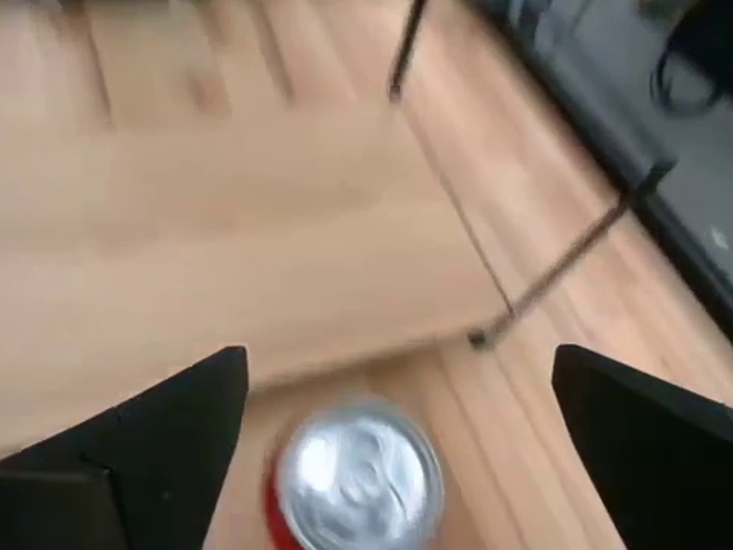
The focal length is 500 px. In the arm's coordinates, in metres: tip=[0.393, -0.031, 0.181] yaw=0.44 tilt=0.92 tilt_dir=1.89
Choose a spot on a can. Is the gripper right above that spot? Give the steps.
Can: at (356, 477)
Going straight down, the gripper lands at: (360, 442)
Offset right in the image ≈ -0.001 m
Offset up in the image ≈ -0.011 m
Image right, in the arm's axes = (cos(yaw), sin(yaw)) = (cos(0.44), sin(0.44)) = (0.905, 0.426)
Image up, in the arm's axes = (-sin(yaw), cos(yaw)) = (-0.426, 0.905)
Move = offset right × image right + offset up × image up = -0.001 × (0.905, 0.426) + (-0.011) × (-0.426, 0.905) = (0.004, -0.010) m
New position = tip + move = (0.393, -0.031) + (0.004, -0.010) = (0.397, -0.041) m
Length of the move = √(0.004² + (-0.010)²) = 0.011 m
Lined up (within 0.02 m)? 0.011 < 0.02, so yes
